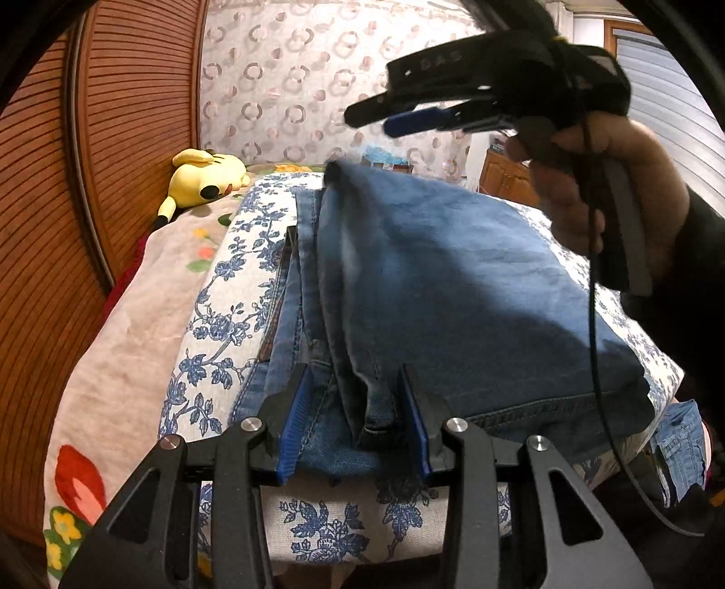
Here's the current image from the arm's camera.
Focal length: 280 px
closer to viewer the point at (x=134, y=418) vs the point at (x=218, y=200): The point at (x=134, y=418).
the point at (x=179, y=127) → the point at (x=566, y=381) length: 113.7 centimeters.
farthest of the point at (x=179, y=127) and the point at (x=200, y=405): The point at (x=179, y=127).
